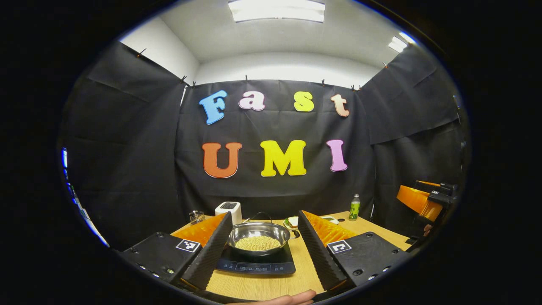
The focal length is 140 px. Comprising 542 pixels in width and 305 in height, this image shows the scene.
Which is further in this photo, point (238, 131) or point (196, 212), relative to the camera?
point (238, 131)

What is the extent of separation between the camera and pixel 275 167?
0.987 metres

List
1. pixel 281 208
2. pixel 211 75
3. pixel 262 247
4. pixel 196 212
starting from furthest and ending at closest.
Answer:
pixel 211 75, pixel 281 208, pixel 196 212, pixel 262 247

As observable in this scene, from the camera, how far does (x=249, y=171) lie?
972 millimetres

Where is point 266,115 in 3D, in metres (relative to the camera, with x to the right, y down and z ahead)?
(-0.019, -0.362, 1.052)

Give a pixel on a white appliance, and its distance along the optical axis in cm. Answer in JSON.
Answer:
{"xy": [229, 207], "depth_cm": 69.7}

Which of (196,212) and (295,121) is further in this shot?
(295,121)

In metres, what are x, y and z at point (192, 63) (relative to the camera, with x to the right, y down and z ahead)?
(-1.421, -1.910, 1.630)

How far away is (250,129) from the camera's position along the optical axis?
1032 millimetres

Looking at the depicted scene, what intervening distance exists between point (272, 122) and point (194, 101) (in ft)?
2.610

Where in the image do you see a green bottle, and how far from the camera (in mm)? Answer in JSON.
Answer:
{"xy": [354, 208], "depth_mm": 613}

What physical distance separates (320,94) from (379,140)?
0.714 m

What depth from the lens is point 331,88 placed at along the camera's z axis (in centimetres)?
110.7

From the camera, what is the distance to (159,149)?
2.527ft

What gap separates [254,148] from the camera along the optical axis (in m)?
1.006

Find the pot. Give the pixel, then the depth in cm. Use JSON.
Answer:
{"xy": [258, 238], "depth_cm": 47.8}

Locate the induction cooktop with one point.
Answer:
(255, 264)

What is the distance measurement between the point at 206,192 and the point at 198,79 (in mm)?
2101

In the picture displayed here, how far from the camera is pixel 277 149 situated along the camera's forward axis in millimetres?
1007

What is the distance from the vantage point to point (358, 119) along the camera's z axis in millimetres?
1017

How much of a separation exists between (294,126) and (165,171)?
1.083 m
